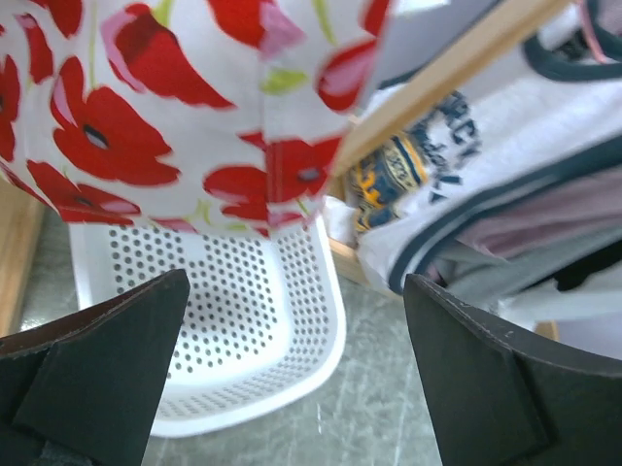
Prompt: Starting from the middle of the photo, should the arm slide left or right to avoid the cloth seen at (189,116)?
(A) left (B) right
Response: B

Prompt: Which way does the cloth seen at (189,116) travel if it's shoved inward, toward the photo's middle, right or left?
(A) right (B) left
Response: A

